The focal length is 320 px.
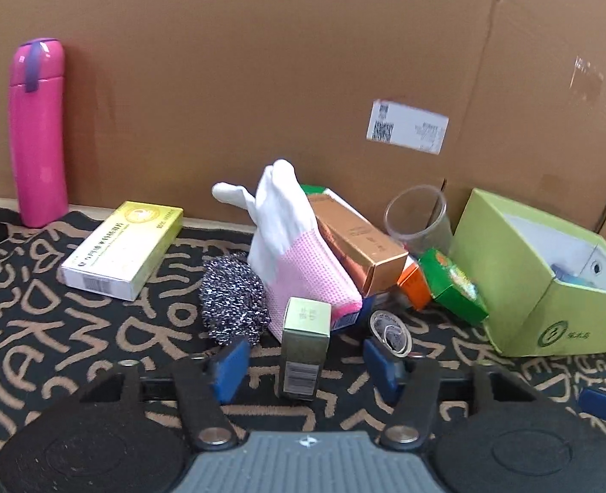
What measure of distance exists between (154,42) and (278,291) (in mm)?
254

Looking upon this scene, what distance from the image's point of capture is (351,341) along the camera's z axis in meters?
0.22

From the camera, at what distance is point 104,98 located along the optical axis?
25.1cm

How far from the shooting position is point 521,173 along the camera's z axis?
1.011 ft

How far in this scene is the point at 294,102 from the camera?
0.27 meters

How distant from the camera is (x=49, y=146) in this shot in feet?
0.77

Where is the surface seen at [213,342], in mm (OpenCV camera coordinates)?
(-59, 62, 197)

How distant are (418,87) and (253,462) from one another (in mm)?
309

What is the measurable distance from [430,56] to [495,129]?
0.11 metres

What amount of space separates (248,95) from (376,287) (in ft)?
0.68

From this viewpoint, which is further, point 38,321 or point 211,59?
point 211,59

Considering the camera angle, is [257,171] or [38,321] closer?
[38,321]

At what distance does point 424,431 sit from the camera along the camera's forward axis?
5.8 cm

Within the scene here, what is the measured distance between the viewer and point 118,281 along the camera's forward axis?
20.0cm

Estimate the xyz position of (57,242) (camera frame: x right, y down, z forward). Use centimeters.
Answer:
(-23.4, -0.8, 23.8)

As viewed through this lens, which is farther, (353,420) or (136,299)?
(136,299)

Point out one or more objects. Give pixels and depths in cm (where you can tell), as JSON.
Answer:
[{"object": "small olive box", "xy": [304, 347], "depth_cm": 14.7}, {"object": "cardboard wall", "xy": [269, 82], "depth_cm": 26.0}, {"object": "steel scourer", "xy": [232, 300], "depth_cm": 18.3}, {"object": "copper box", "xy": [354, 241], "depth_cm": 17.7}, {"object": "pink flask", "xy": [37, 133]}, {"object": "green carton", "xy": [455, 285], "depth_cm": 24.1}]

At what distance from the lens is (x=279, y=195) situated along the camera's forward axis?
211 millimetres
